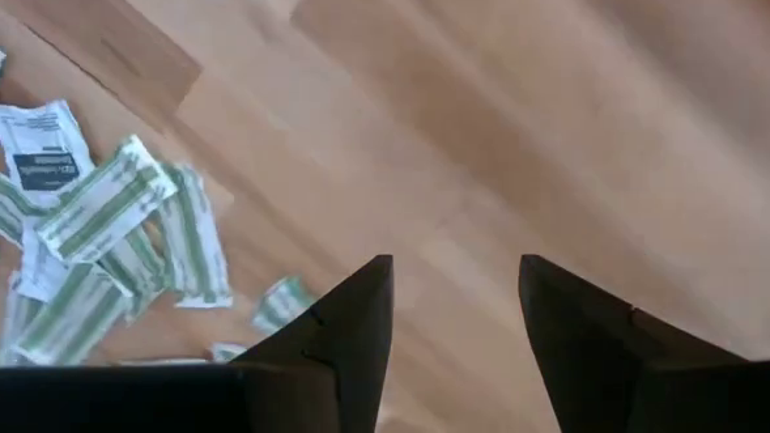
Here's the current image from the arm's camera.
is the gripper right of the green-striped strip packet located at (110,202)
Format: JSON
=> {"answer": true}
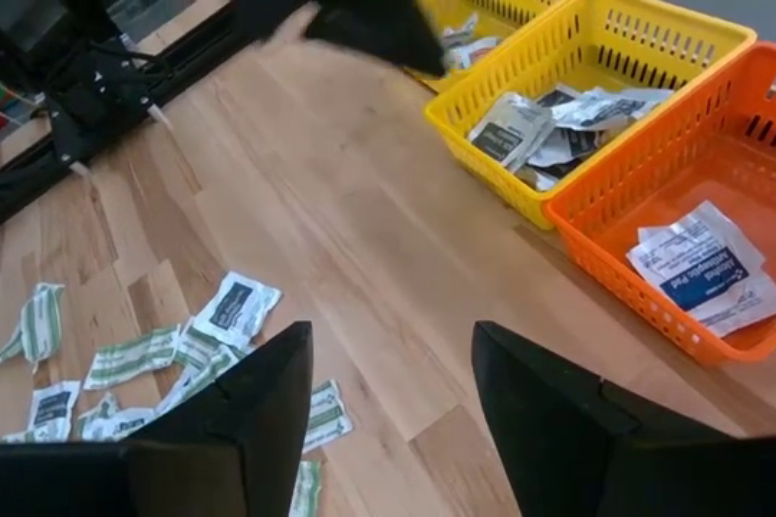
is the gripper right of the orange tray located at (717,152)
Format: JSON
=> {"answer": false}
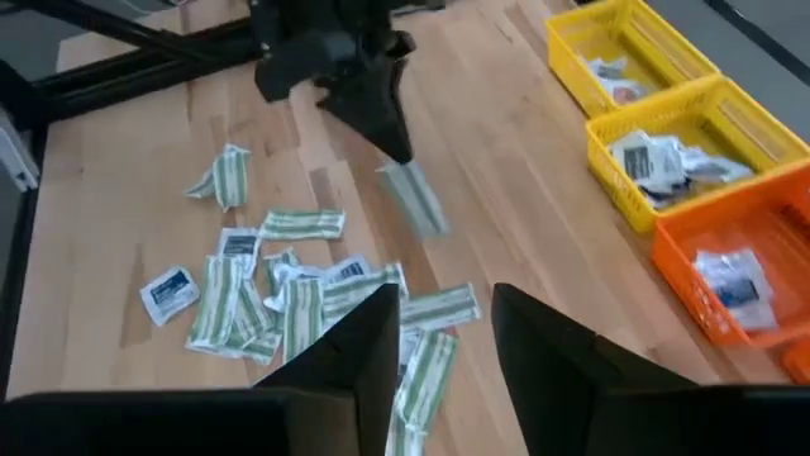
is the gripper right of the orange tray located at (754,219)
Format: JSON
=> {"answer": false}
